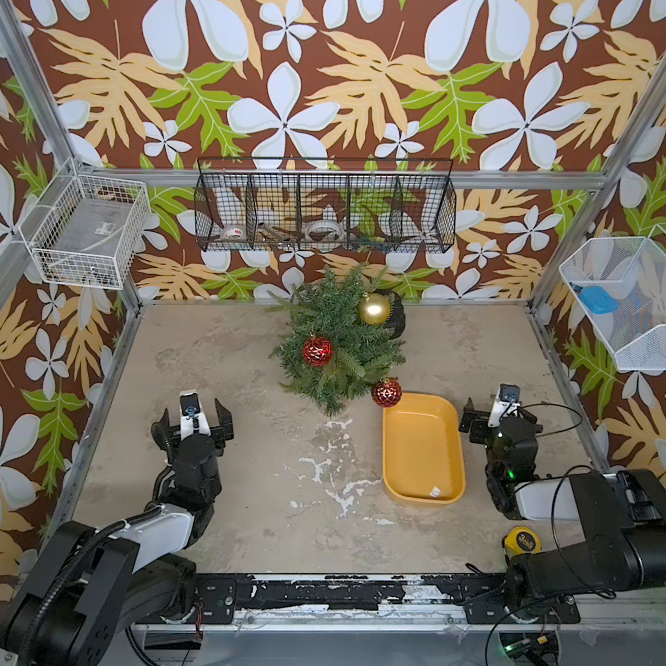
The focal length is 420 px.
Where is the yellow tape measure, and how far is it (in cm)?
(520, 539), 80.3 cm
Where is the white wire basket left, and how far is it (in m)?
(86, 230), 0.870 m
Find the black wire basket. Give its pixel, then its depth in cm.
(408, 204), 99.1 cm
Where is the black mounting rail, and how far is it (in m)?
(468, 596), 0.756 m
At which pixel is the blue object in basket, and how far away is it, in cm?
(598, 299), 87.1 cm
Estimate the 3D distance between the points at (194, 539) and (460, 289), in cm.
97.3
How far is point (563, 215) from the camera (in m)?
1.05
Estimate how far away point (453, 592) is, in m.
0.76
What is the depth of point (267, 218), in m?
1.01
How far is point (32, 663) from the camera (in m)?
0.41
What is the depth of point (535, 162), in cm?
94.1
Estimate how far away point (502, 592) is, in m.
0.74
